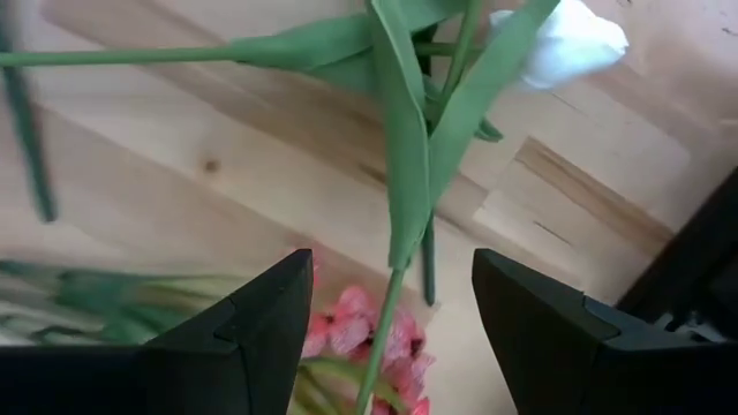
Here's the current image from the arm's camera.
Query: Say whether the arm needs to shift left or right to align with the white tulip bloom.
Result: right
Query: The stem located at (127, 57), left or right of the fingertips, and how much (m)? Roughly is fine.
Result: left by 0.10
Query: From the fingertips, how far forward (along the gripper axis) is the stem located at (127, 57) (m)? Roughly is fine. Leave out the unit.
Result: 0.05
Query: how far is the white tulip bloom in front of gripper along the direction its pointing
(in m) Roughly is fine. Leave out the unit.
Result: 0.04
Query: Looking at the wrist camera feed, what's the up/down separation between the stem located at (127, 57) and the gripper's pointing line (m)? Roughly is fine.
Result: up by 0.06
Query: In the wrist image, what vertical offset does the white tulip bloom have from the end effector's pointing axis (m)? Roughly is fine.
Result: up by 0.06
